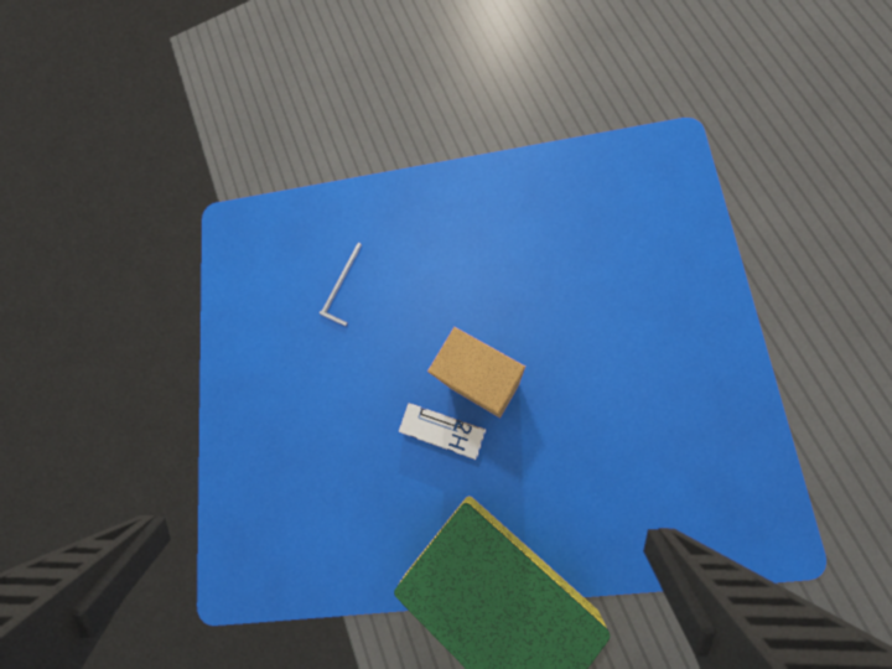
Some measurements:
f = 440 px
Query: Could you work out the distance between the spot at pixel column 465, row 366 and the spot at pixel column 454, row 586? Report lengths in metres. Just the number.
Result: 0.14
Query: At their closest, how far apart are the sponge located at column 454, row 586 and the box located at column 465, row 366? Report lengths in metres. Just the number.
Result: 0.06
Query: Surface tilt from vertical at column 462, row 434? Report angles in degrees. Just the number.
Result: 90
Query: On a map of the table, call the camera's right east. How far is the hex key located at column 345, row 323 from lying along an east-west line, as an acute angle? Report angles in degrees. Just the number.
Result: 64
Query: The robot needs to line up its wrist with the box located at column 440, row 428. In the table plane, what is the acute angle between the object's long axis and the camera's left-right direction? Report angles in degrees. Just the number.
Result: 19
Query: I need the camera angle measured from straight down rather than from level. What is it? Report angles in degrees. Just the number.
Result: 14
